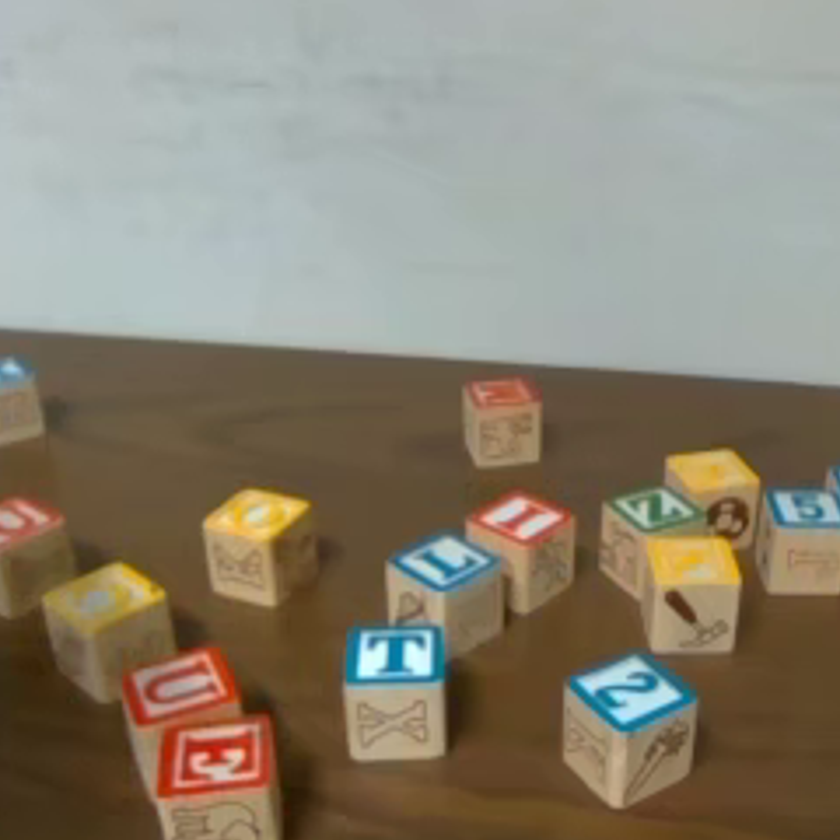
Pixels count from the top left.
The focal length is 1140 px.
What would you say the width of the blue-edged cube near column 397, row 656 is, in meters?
About 0.030m.
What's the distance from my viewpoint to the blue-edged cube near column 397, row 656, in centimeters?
The camera is 34.8cm from the blue-edged cube near column 397, row 656.
